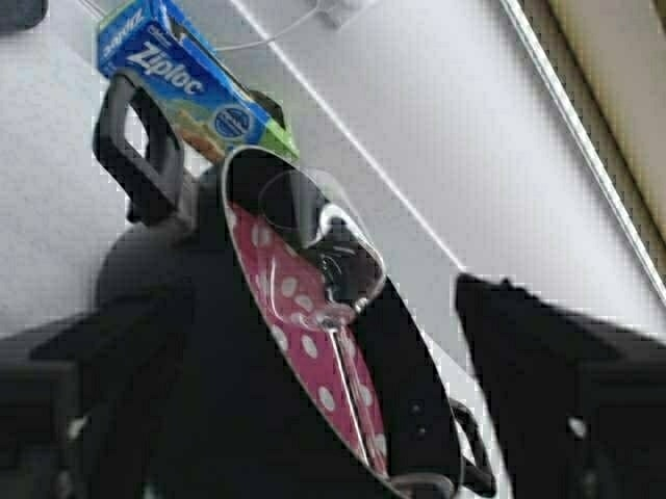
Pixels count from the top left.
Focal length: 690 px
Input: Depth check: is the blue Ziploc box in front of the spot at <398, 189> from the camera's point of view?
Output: yes
